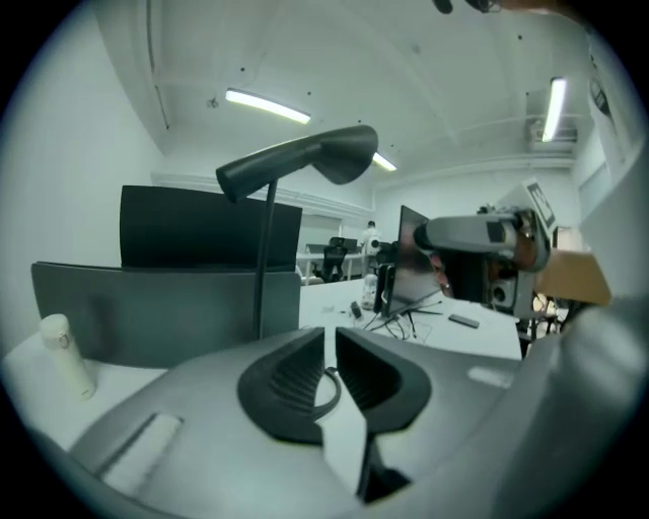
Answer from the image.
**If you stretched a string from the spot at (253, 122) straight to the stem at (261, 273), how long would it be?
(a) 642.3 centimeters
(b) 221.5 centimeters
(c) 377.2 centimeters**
c

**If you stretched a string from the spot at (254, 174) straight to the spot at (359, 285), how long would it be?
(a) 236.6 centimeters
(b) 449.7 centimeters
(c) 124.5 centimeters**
c

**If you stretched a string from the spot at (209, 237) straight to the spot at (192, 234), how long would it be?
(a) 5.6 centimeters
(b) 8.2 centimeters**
a

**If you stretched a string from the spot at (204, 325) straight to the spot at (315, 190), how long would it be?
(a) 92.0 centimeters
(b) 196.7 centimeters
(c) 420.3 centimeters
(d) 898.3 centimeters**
c

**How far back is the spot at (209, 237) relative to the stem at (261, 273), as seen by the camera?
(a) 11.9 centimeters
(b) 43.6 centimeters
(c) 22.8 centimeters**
c

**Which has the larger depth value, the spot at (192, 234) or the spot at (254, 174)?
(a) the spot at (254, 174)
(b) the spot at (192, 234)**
b

